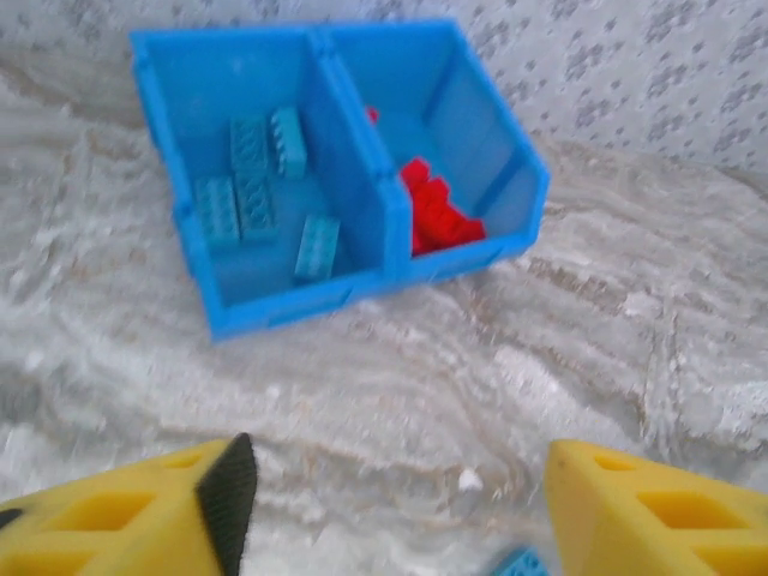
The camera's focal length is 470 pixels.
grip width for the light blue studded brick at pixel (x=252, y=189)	1.2 inches
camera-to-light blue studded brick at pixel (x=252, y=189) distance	17.1 inches
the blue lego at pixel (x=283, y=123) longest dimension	2.7 inches
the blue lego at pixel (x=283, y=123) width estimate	1.1 inches
